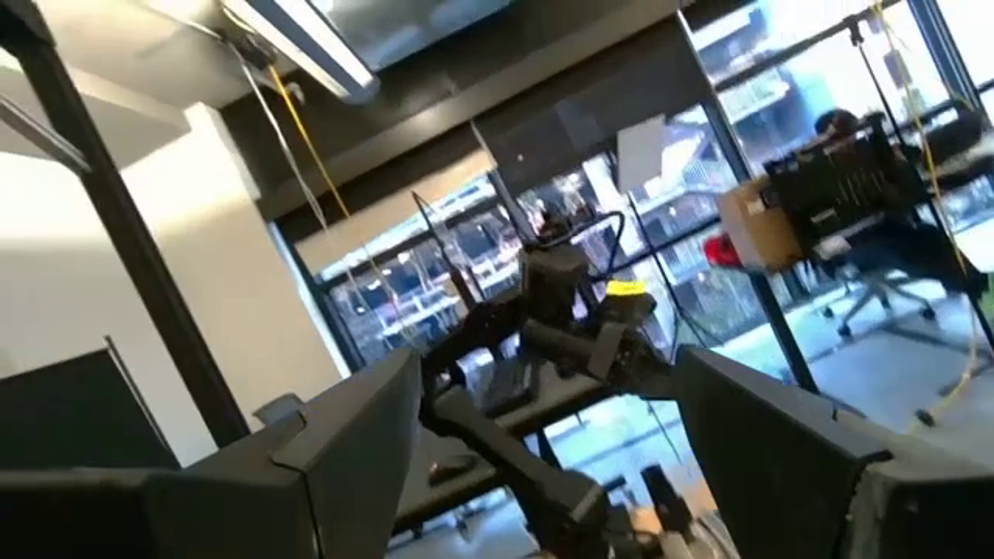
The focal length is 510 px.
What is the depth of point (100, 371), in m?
2.277
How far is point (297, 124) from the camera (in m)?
3.579
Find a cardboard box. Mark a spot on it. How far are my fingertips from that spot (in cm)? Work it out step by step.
Where the fingertips would meet: at (555, 365), depth: about 10.9 cm
Cardboard box: at (757, 225), depth: about 218.7 cm
Ahead = object depth - fingertip depth = 218.7 - 10.9 = 207.8 cm
Right of the fingertips: about 108.2 cm
Down from the fingertips: about -25.2 cm
Distance = sqrt(ahead^2 + right^2 + down^2) = sqrt(207.8^2 + 108.2^2 + (-25.2)^2) = 235.6 cm
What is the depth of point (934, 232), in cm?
212.3
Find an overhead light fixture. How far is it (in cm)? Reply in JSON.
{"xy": [288, 22], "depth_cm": 174.6}
